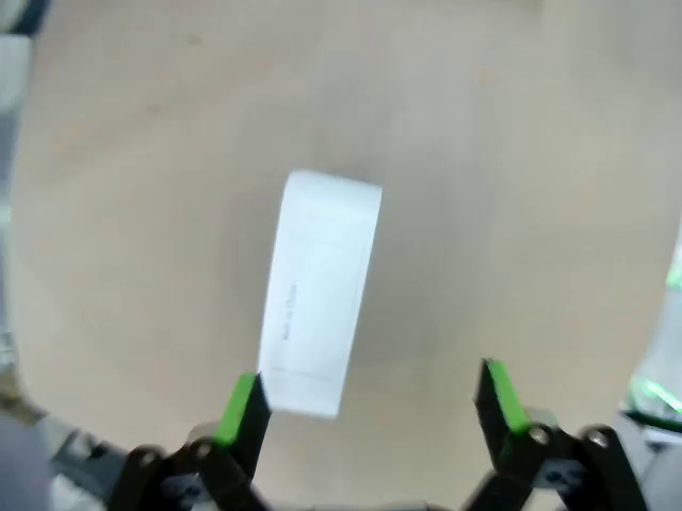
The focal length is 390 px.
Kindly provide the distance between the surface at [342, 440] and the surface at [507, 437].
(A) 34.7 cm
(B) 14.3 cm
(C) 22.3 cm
(C)
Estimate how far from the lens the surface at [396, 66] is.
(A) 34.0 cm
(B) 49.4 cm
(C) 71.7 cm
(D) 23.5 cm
(D)
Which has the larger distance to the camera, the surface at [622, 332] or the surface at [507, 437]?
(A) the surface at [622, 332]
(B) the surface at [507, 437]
(A)
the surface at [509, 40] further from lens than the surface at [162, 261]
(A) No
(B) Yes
(A)
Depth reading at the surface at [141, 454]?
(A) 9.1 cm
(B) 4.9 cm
(A)
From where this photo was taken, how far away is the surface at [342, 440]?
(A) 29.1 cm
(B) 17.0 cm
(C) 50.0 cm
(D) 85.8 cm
(A)
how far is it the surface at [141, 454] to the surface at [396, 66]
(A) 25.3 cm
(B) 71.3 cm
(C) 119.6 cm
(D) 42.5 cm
(A)
